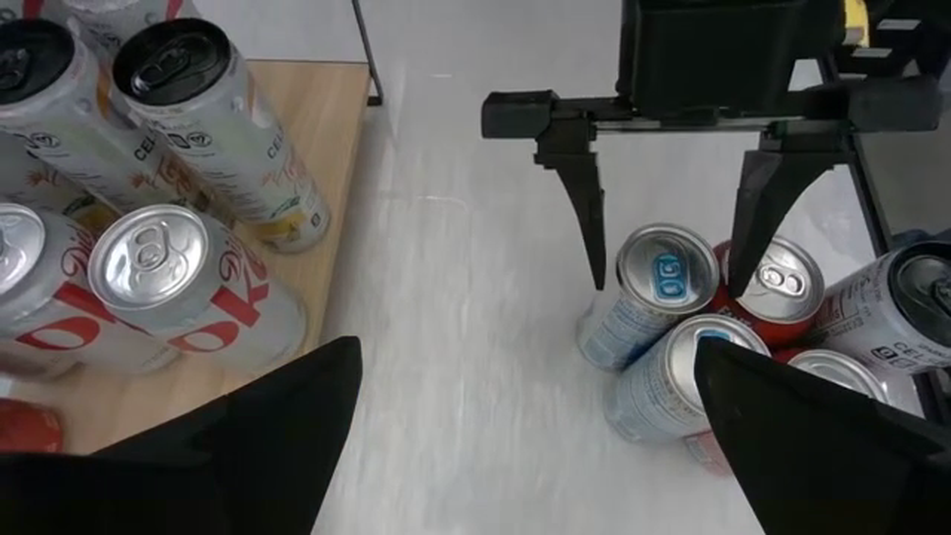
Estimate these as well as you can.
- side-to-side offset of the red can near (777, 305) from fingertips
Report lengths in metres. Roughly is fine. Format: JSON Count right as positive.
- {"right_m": 0.14}
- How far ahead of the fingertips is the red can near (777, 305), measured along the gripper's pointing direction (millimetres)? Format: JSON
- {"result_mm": 132}
